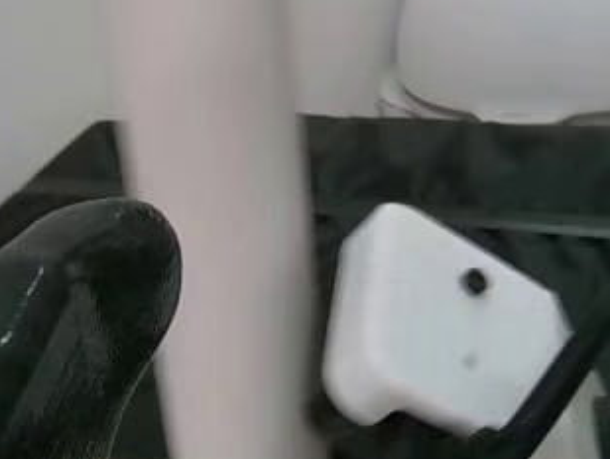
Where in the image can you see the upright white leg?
(213, 138)

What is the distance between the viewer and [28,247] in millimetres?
80

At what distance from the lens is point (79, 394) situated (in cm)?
7.3

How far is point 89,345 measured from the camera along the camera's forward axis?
0.252ft

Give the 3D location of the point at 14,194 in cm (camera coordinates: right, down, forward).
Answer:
(-23.5, -2.9, 66.0)

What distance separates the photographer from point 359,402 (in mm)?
174

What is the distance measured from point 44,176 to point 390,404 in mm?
557

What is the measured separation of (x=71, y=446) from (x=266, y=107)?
0.153m

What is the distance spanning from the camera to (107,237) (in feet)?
0.280

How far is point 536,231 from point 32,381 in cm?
43.3

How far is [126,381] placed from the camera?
0.284 ft

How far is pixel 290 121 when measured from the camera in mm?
222

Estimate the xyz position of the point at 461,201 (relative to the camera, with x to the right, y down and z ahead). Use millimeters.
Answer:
(100, -18, 509)

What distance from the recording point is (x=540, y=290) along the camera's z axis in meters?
0.190
